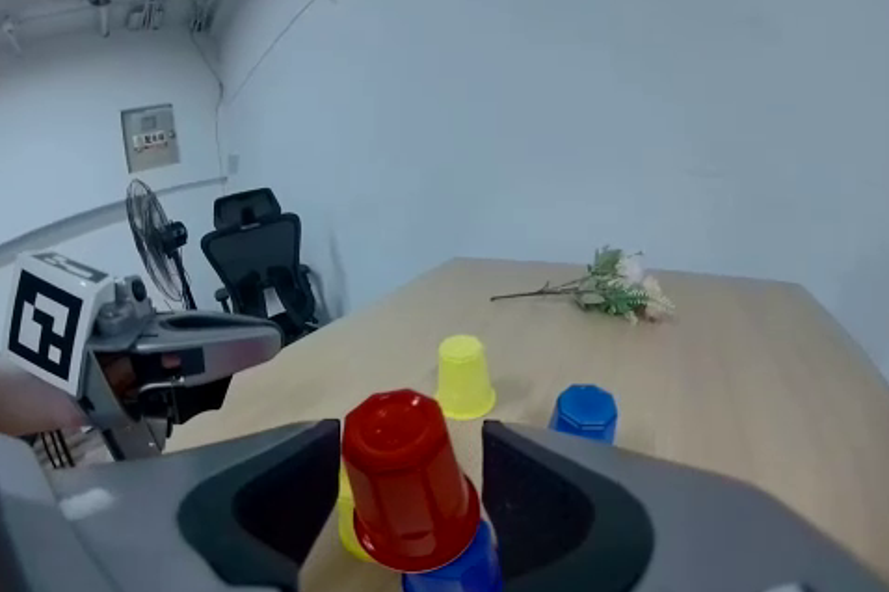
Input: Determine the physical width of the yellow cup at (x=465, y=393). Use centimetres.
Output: About 5.4 centimetres.
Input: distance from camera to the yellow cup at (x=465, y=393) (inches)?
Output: It's 11.6 inches away.
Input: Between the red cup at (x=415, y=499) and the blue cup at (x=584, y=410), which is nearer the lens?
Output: The red cup, by the look of it.
